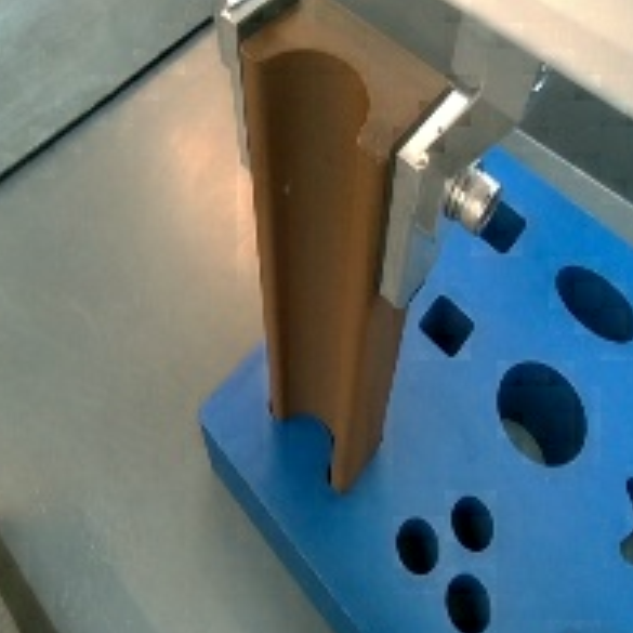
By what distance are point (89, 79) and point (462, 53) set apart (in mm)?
392

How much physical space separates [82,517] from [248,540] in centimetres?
9.1

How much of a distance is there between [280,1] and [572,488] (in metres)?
0.20

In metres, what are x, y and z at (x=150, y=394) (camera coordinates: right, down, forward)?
(-0.100, 0.035, 0.304)

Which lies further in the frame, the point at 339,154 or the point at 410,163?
the point at 339,154

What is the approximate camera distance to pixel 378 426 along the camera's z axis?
21.5cm

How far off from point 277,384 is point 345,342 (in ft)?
0.24

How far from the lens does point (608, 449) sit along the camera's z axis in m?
0.24

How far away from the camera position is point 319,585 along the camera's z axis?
0.726 feet

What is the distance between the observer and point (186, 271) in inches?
13.56

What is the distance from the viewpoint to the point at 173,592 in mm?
257

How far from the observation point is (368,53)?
0.12 metres

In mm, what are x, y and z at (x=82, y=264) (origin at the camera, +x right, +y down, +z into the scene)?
(-161, -27, 345)

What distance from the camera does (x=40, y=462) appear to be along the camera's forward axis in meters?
0.28

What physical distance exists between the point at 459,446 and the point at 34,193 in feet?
1.08

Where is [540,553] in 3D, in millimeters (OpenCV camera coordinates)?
(97, 77, 221)

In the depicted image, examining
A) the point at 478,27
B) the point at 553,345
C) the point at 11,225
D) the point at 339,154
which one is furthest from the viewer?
the point at 11,225

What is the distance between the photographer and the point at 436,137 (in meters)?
0.10

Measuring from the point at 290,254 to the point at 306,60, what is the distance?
53 mm

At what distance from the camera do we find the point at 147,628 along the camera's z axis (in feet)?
0.82

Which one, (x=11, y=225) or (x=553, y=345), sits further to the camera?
(x=11, y=225)

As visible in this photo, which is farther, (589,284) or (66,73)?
(66,73)

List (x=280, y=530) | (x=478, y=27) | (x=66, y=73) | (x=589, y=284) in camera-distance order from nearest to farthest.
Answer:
(x=478, y=27) < (x=280, y=530) < (x=589, y=284) < (x=66, y=73)
